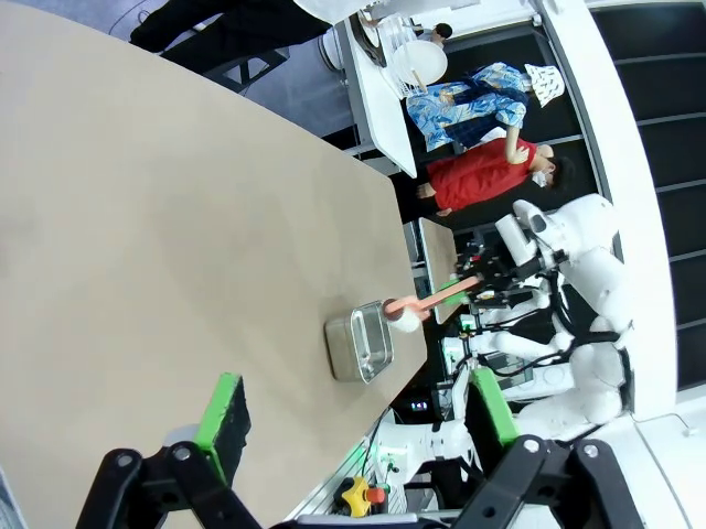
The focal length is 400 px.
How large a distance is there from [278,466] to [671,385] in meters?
4.46

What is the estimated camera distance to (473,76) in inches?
74.97

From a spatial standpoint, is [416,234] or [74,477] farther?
[416,234]

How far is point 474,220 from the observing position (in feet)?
13.69

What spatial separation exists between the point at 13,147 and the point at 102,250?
12.4cm

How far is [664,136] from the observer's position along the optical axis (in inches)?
117.43

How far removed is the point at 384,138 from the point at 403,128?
1.237 feet

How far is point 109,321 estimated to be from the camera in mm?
300

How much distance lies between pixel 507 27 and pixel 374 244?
4.33 metres

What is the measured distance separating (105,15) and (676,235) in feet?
15.38

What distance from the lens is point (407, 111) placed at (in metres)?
2.02

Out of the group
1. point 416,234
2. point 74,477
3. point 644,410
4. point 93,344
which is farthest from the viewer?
point 644,410

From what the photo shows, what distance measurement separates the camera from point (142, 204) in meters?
0.36

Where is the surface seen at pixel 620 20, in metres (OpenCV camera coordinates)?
(2.886, -2.686, 2.979)

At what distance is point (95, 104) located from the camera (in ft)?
1.01

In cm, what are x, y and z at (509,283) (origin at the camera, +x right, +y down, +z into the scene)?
(26.3, 2.2, 63.5)

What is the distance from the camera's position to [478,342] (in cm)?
209.2

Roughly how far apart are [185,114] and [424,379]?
79.51 inches

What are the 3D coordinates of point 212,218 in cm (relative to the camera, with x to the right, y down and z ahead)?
(-16.5, -6.1, 45.4)

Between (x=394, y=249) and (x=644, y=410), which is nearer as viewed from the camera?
(x=394, y=249)

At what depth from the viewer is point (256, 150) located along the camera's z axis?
0.57 meters

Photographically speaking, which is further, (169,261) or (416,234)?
(416,234)

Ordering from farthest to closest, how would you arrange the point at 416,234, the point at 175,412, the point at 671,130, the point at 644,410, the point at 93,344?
the point at 644,410
the point at 671,130
the point at 416,234
the point at 175,412
the point at 93,344
